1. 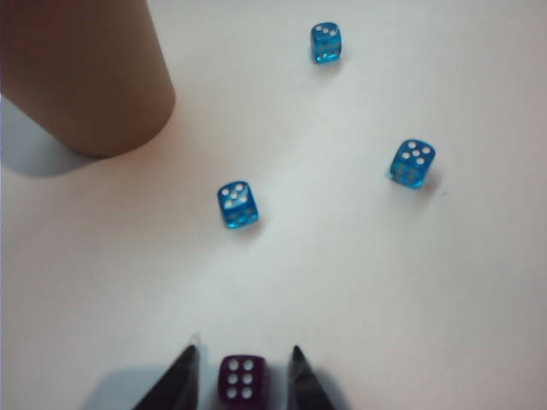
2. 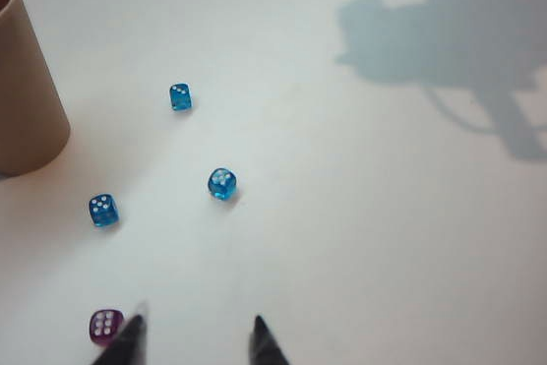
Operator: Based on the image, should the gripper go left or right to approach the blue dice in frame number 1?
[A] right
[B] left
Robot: A
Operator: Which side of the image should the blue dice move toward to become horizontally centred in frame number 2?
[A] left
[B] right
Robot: B
